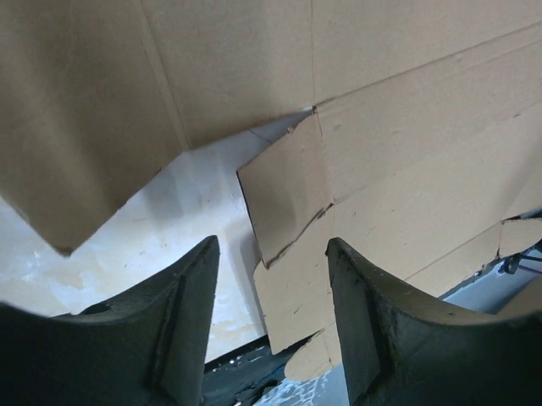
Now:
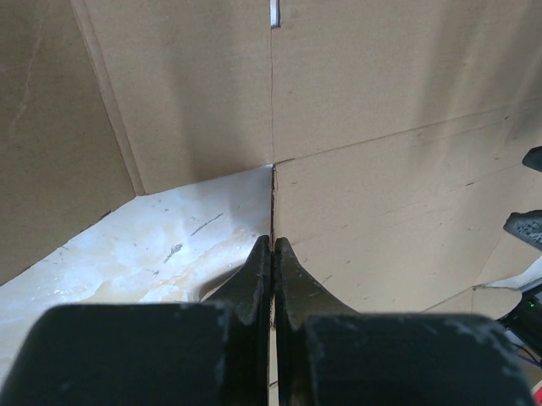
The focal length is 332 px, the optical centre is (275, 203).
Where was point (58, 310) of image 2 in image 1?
on the gripper
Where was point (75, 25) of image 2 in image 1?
out of view
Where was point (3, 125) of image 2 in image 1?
out of view
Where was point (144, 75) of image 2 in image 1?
out of view
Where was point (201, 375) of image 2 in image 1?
on the gripper
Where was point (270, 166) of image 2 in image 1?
moved
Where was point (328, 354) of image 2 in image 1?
on the gripper
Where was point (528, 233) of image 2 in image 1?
out of view
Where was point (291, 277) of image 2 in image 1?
on the gripper
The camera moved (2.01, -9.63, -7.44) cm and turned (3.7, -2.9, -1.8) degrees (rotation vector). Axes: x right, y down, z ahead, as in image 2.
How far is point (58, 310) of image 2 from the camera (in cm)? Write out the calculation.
Same point in image 1: it moves with the camera, so can't triangulate
Depth: about 3.4 cm
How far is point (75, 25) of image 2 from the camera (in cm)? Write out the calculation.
Same point in image 1: out of view, so can't triangulate
Depth: about 10.2 cm
